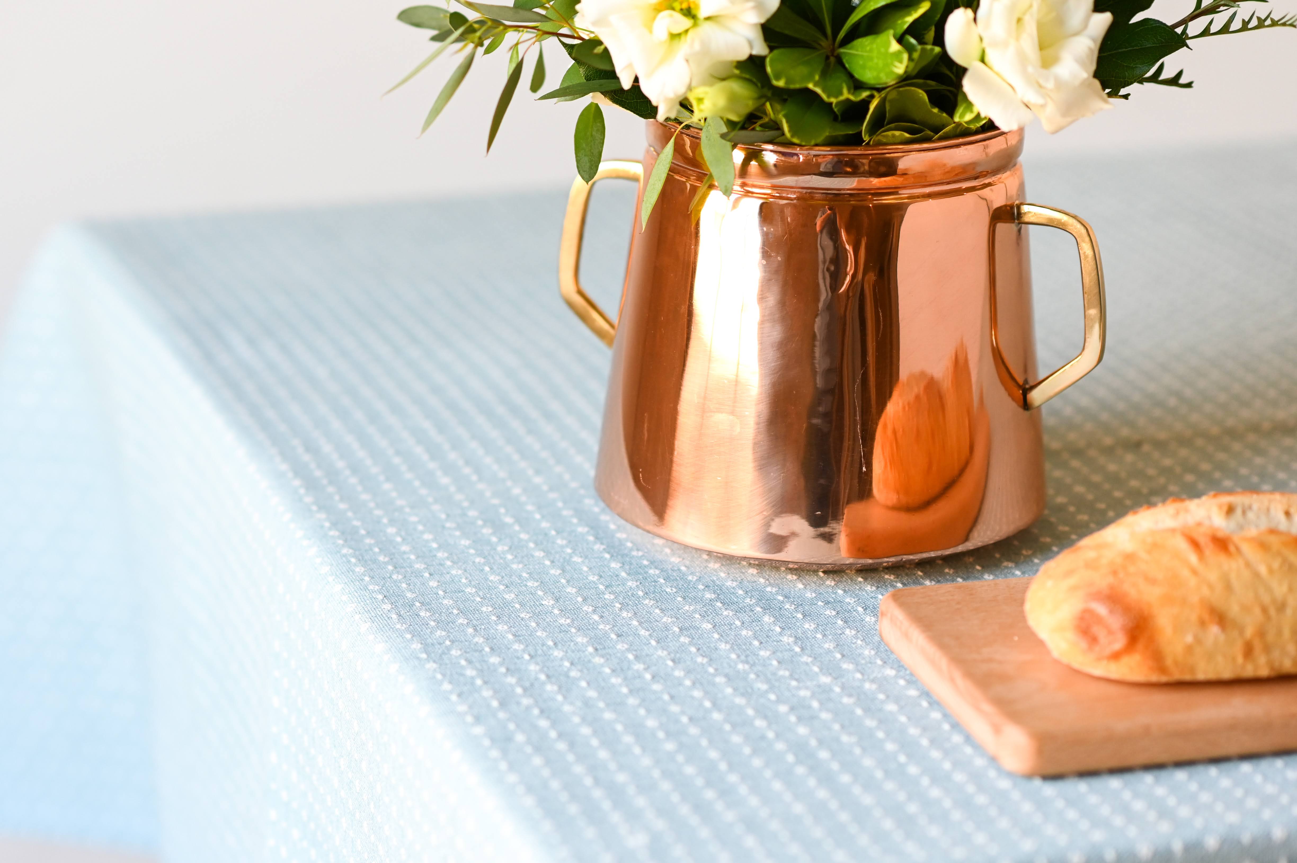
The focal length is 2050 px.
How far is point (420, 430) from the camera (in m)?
0.916
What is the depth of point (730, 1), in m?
0.644
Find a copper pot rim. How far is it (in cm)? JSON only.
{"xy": [851, 165], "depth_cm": 69.8}
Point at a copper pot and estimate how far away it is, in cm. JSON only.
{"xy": [831, 352], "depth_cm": 72.1}
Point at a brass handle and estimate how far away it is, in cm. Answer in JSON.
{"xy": [1088, 297], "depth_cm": 75.6}
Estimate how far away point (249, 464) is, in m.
0.868
